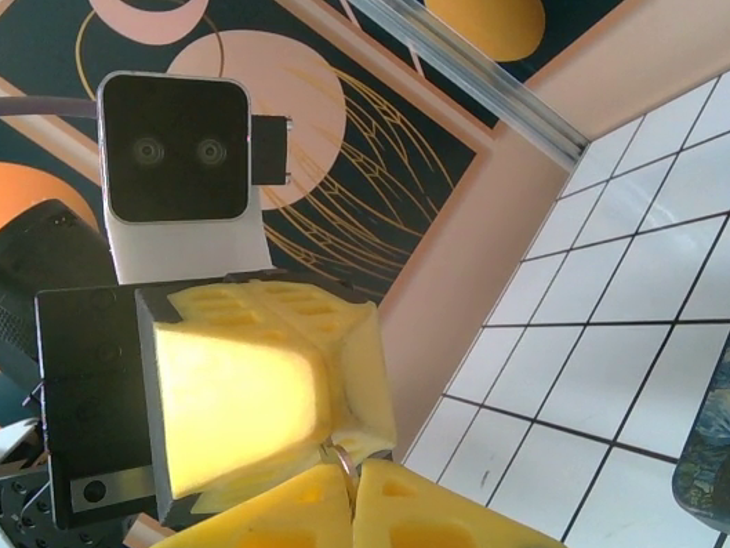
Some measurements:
From where this photo was taken, how far away is the point at (471, 46)?
[1] 37 cm
[2] 79 cm
Answer: 2
Please estimate how far the point at (291, 185) lies from the point at (705, 365).
[1] 93 cm
[2] 53 cm
[3] 163 cm
[4] 30 cm
Answer: 2
Let me know the depth of the point at (577, 119).
[1] 80 cm
[2] 161 cm
Answer: 1
What distance is the point at (436, 231) from the camera at?
[1] 49 cm
[2] 78 cm
Answer: 2
How far is the point at (291, 185) from me, looking through this camera?
[1] 74 cm
[2] 53 cm
[3] 37 cm
[4] 26 cm
Answer: 1
